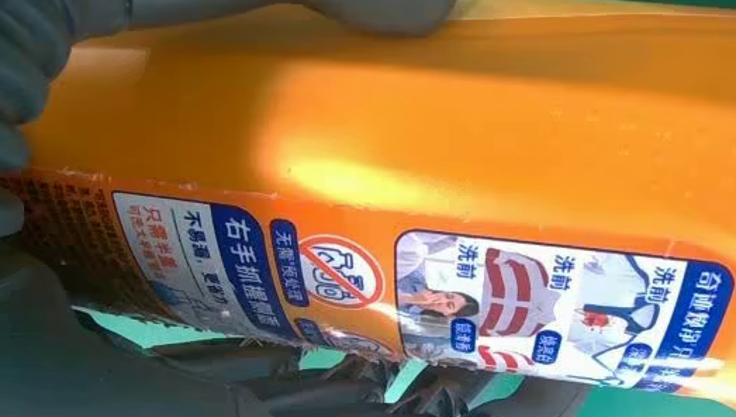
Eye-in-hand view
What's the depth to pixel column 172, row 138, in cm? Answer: Around 11.0 cm.
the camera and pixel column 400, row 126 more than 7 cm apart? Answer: Yep.
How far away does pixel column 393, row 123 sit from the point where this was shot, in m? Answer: Around 0.098 m.
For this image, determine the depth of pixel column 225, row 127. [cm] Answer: Around 10.6 cm.
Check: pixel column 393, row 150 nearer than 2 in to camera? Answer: Nope.
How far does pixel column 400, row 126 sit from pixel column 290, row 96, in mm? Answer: Around 19 mm.
